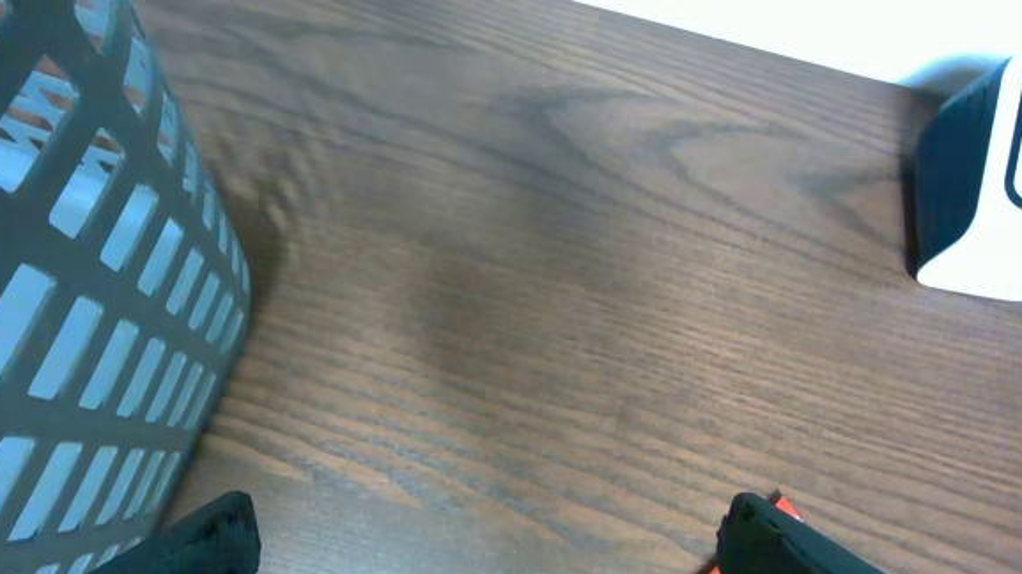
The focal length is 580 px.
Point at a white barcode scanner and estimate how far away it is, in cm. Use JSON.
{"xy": [983, 162], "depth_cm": 31.2}
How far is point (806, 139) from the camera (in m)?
0.390
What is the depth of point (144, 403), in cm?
19.5
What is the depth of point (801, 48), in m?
0.403
